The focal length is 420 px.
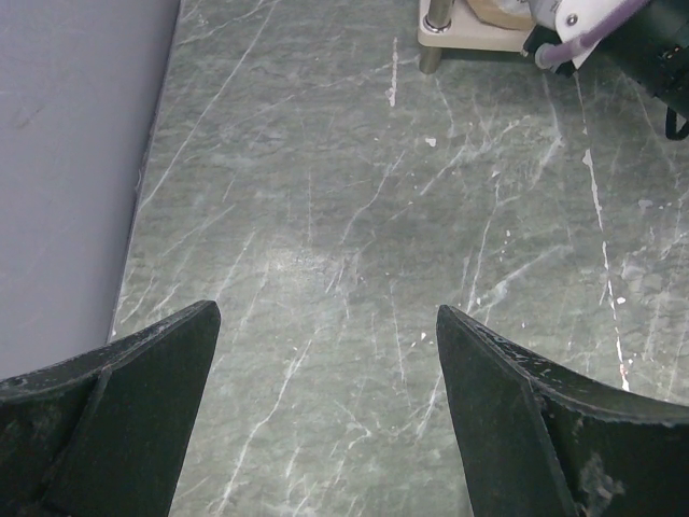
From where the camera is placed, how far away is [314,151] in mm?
481

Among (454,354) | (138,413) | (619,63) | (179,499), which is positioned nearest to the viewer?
(138,413)

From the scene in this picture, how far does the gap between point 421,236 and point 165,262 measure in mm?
272

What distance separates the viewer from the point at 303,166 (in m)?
0.47

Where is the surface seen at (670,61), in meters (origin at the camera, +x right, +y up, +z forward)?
(0.213, 0.130, 0.272)

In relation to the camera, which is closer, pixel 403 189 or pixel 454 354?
pixel 454 354

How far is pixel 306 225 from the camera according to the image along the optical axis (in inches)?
17.82

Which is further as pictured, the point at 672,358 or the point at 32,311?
the point at 672,358

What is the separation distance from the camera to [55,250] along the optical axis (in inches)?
14.35

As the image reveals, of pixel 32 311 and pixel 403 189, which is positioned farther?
pixel 403 189

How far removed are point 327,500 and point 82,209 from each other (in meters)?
0.35

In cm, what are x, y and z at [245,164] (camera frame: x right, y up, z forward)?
(-11.0, 11.0, 47.7)

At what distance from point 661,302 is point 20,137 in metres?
0.60

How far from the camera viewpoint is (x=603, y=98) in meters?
0.50

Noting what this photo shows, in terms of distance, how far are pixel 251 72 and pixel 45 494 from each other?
52.6 centimetres

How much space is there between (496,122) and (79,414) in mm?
509

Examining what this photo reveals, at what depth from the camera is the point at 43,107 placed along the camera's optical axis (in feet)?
1.15

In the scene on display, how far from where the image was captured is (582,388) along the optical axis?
0.08 m

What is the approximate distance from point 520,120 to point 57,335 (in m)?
0.53

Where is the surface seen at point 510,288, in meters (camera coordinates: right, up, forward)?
(0.171, -0.027, 0.429)

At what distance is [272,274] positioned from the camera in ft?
1.43

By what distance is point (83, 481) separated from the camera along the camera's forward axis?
79 mm

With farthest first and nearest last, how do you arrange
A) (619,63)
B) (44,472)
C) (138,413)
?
(619,63) → (138,413) → (44,472)
